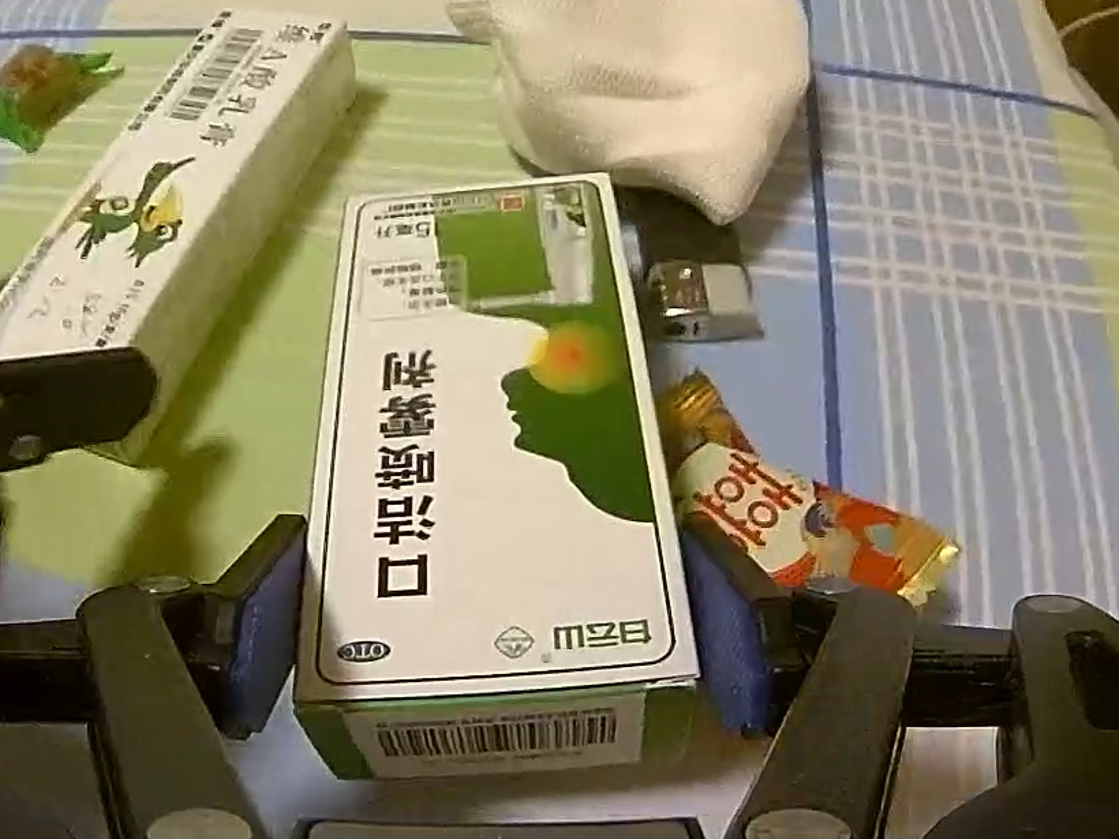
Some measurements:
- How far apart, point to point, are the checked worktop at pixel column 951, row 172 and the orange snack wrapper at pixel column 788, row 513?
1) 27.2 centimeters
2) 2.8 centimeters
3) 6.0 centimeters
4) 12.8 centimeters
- 4
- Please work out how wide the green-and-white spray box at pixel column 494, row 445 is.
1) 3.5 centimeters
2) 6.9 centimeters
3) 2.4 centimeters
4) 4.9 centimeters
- 4
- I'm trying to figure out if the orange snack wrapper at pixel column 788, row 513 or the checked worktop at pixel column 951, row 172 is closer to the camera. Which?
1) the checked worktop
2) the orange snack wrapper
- 2
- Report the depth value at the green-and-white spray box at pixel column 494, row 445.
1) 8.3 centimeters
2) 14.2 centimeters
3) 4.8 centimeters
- 2
